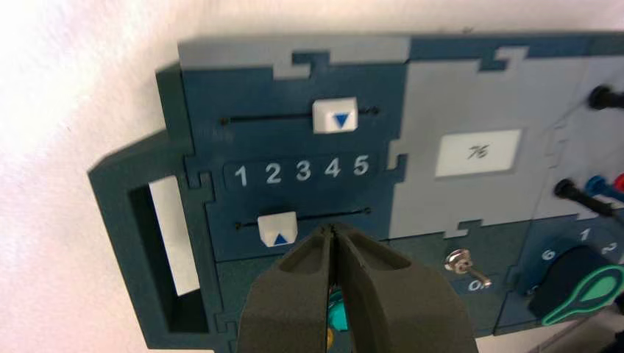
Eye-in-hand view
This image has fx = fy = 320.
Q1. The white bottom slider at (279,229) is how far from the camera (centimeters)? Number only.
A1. 15.6

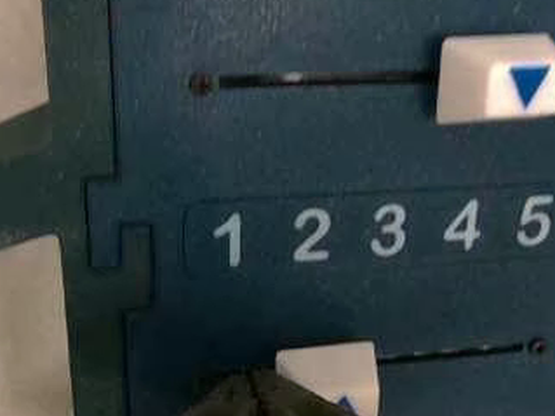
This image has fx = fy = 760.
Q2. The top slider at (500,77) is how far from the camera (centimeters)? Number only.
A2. 12.2

